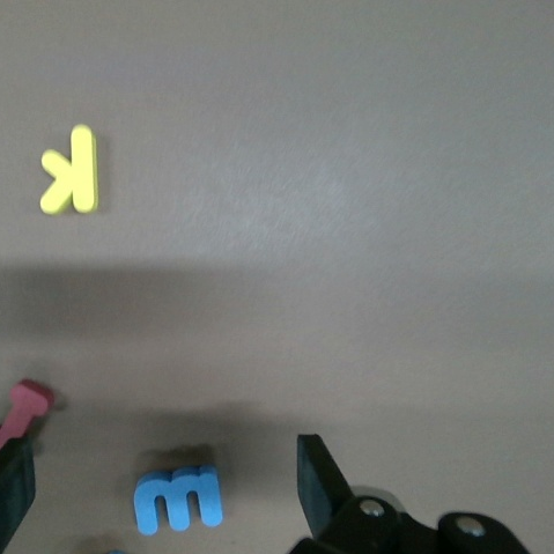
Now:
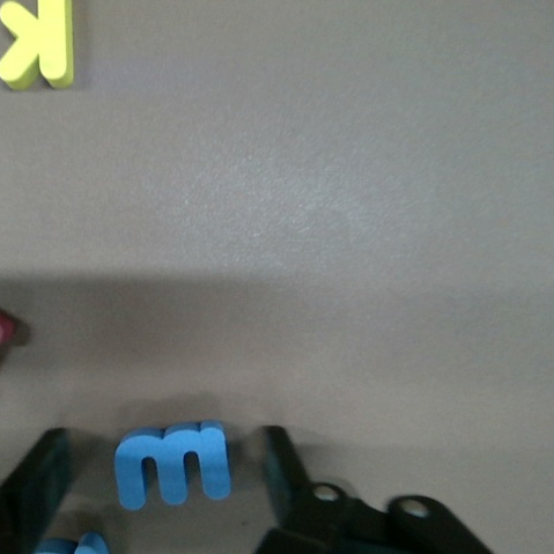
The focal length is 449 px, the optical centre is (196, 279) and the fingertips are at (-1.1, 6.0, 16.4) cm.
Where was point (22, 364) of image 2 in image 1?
[62, 424]
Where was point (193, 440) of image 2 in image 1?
[194, 482]
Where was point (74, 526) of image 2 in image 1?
[103, 547]
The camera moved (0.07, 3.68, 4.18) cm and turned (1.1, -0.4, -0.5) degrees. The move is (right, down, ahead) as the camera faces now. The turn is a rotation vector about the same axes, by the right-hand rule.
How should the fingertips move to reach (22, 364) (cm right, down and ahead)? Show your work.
Same point in image 1: (62, 424)
Lens distortion: small
With the camera's turn undone = (62, 424) rotated by (-1.1, 0.4, 0.5) degrees = (63, 432)
Parallax in y = 432 − 364 = 68 px
Pixels from centre = 432 − 279 = 153 px
Depth = (focal length × move down − pixels from centre × move ahead) / parallax = (449 × 3.68 − 153 × 4.18) / 68 = (1652.32 − 639.54) / 68 = 1012.78 / 68 = 14.9 cm
Right of the camera = (x − centre x) × depth / focal length = (22 − 196) × 14.9 / 449 = -5.8 cm
Down from the camera = (y − centre y) × depth / focal length = (364 − 279) × 14.9 / 449 = 2.8 cm
From the fingertips = (right, down, depth) − fingertips = (-5.8, 2.8, 14.9) − (-1.1, 6.0, 16.4) = (-4.7, -3.2, -1.5) cm
Between the fingers? no
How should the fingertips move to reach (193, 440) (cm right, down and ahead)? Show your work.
Same point in image 1: (194, 482)
Lens distortion: small
With the camera's turn undone = (194, 482) rotated by (-1.1, 0.4, 0.5) degrees = (195, 492)
Parallax in y = 492 − 440 = 52 px
Pixels from centre = 492 − 279 = 213 px
Depth = (focal length × move down − pixels from centre × move ahead) / parallax = (449 × 3.68 − 213 × 4.18) / 52 = (1652.32 − 890.34) / 52 = 761.98 / 52 = 14.7 cm
Right of the camera = (x − centre x) × depth / focal length = (193 − 196) × 14.7 / 449 = -0.1 cm
Down from the camera = (y − centre y) × depth / focal length = (440 − 279) × 14.7 / 449 = 5.3 cm
From the fingertips = (right, down, depth) − fingertips = (-0.1, 5.3, 14.7) − (-1.1, 6.0, 16.4) = (1.0, -0.7, -1.7) cm
Between the fingers? yes
